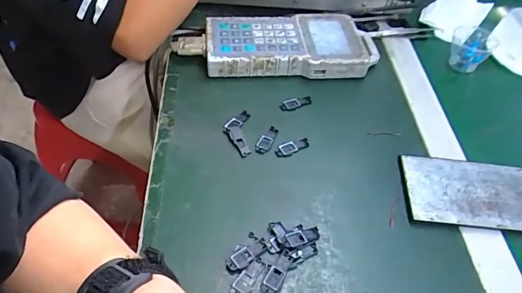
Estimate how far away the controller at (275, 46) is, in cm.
54.6
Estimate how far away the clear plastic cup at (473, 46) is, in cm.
57.0
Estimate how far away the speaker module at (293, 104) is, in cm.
49.6
